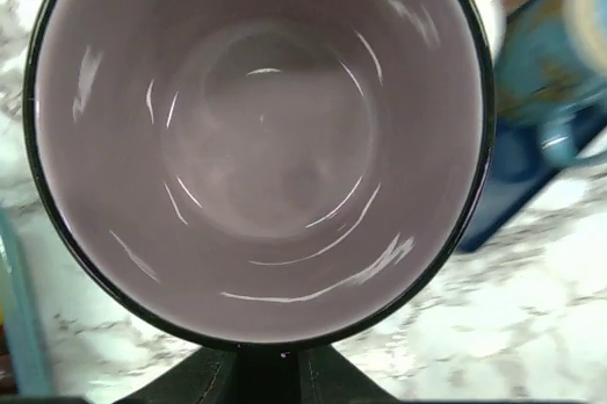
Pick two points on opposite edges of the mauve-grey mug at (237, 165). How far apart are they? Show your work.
Actual span ~ 9.2 cm
Edge pixels: (31, 165), (485, 165)
Span in pixels = 485 - 31 = 454 px
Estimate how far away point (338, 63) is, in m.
0.13
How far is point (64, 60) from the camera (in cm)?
9.3
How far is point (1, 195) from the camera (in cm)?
33.8
